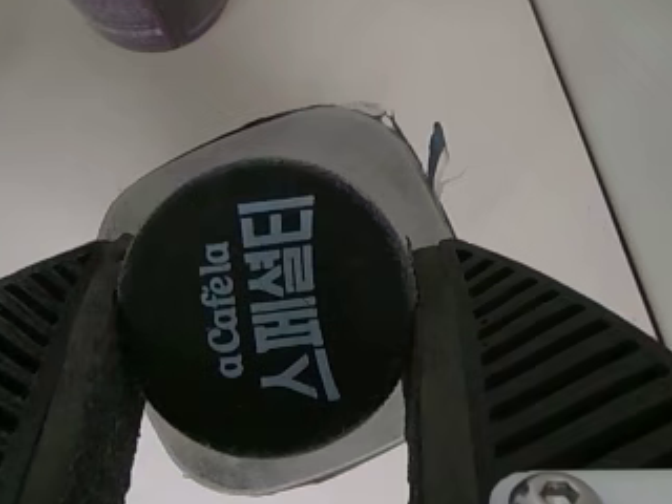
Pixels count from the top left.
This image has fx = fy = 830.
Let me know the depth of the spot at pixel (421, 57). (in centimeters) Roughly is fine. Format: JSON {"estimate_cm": 29}
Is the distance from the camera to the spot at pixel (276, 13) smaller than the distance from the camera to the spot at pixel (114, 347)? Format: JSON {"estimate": false}
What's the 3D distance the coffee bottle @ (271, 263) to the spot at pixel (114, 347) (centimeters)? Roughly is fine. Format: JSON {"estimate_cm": 2}
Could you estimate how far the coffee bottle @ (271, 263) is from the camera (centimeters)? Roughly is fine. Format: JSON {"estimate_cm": 10}
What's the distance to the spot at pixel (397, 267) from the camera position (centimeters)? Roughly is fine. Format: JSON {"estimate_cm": 10}
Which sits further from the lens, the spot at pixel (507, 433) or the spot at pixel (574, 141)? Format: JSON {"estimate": "spot at pixel (574, 141)"}
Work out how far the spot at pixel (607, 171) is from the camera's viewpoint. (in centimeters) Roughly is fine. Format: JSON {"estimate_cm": 29}
